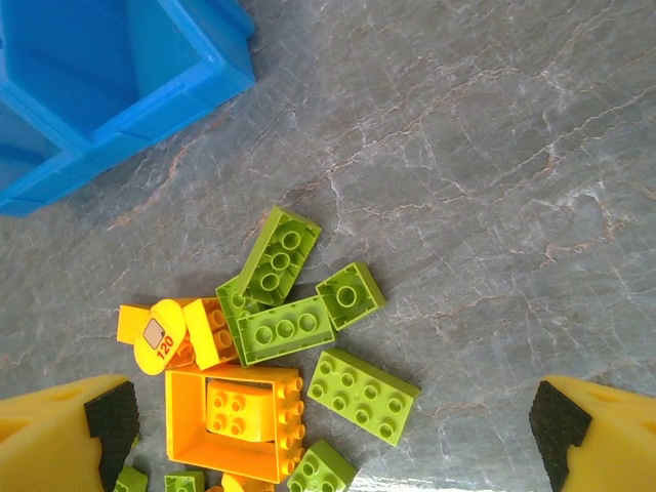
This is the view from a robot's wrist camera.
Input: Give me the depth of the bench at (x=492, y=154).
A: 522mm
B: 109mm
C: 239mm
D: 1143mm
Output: C
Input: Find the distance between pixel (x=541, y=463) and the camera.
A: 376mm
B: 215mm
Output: B
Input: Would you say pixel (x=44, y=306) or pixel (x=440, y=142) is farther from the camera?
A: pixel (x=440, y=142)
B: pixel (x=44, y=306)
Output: B
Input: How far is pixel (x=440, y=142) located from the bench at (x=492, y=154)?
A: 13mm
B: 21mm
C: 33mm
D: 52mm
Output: C
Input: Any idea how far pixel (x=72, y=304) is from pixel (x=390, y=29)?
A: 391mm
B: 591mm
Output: A
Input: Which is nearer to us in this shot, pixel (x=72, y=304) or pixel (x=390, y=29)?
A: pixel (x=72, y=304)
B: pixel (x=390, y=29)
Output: B
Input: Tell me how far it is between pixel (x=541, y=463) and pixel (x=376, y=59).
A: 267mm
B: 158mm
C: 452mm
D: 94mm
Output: A
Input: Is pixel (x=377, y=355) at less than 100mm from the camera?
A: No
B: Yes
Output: A
